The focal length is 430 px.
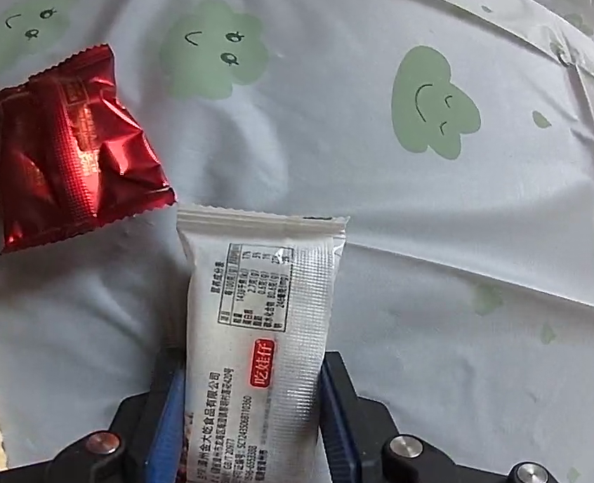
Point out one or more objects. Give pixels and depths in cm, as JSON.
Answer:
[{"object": "white pack", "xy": [255, 357], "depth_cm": 11.0}]

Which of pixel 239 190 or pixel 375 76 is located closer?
pixel 239 190

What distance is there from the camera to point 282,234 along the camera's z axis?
123mm

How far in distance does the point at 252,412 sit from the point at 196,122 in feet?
0.326

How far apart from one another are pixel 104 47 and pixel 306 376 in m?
0.134

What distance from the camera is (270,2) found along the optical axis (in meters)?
0.182

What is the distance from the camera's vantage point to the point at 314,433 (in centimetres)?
10.8

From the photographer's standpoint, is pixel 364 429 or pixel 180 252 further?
pixel 180 252

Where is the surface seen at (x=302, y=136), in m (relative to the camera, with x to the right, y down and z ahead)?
(0.002, -0.038, 0.155)

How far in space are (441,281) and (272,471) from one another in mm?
84

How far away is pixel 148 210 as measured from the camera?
0.400ft

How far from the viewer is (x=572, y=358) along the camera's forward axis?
0.146 meters

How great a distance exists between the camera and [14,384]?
0.328 ft

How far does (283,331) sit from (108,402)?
0.053m

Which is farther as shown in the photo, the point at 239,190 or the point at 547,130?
the point at 547,130

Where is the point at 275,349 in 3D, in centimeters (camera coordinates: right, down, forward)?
(-0.5, 2.8, 11.1)

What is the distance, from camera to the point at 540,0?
45.0 cm

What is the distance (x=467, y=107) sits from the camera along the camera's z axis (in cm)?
18.3
